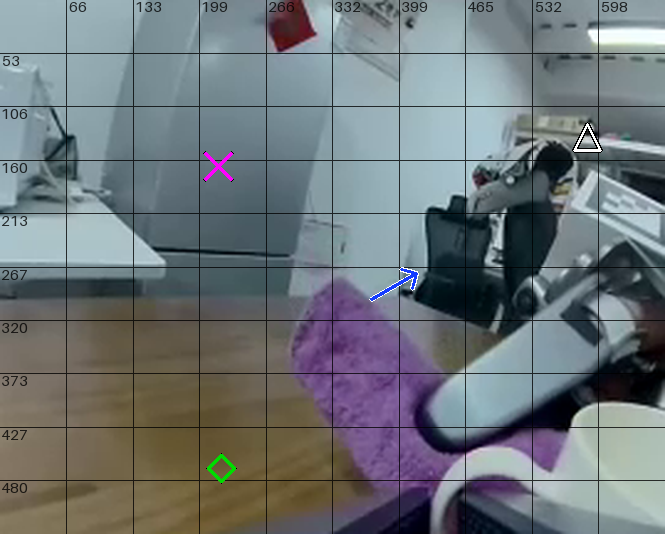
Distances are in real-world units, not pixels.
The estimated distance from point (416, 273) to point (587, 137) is 1.75 m.
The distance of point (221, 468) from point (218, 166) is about 1.04 m.
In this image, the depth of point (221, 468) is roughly 0.18 m.
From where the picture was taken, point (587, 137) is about 2.39 m away.
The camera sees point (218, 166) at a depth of 1.11 m.
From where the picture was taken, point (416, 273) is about 2.45 m away.
